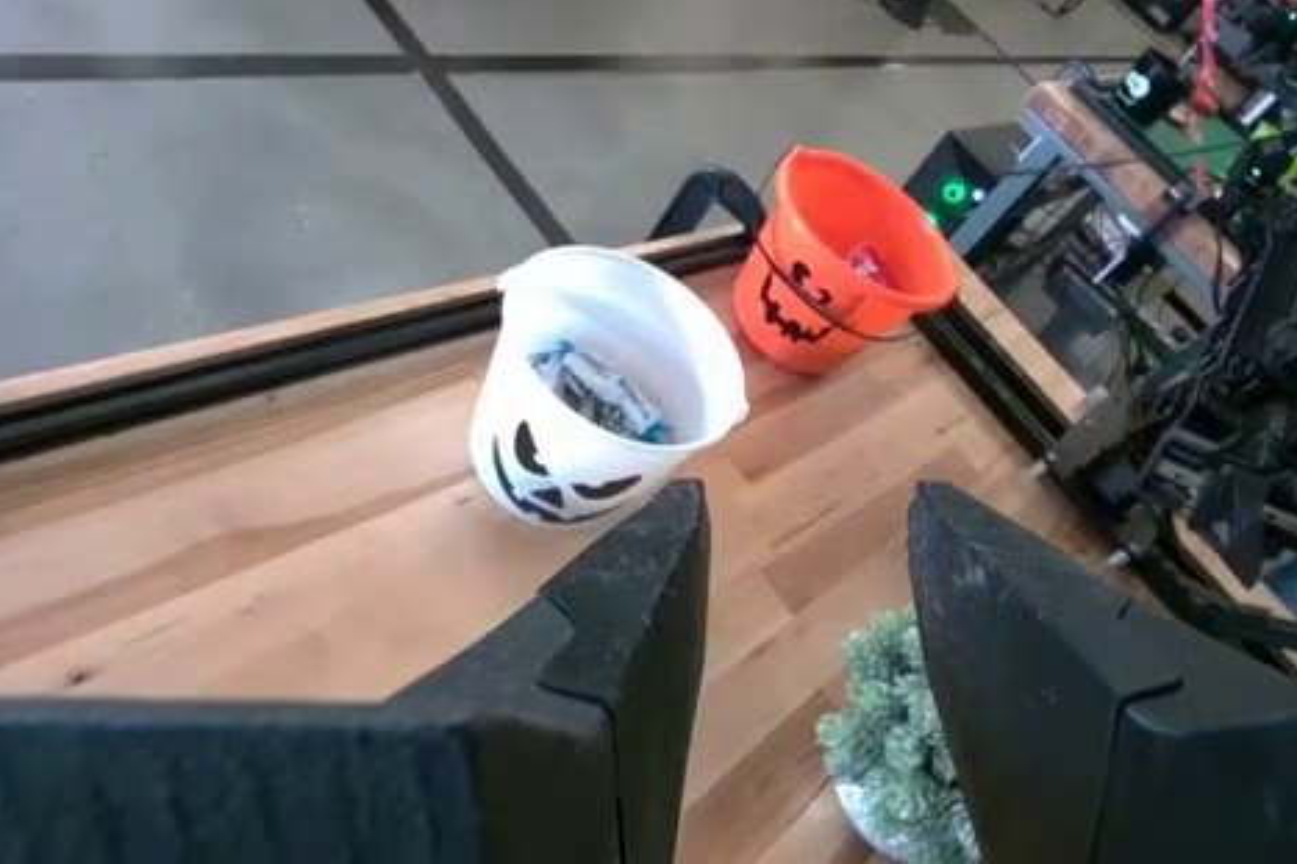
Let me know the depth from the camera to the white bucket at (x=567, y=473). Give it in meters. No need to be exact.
Maybe 0.49 m.
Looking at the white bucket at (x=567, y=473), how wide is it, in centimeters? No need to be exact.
14 cm wide.
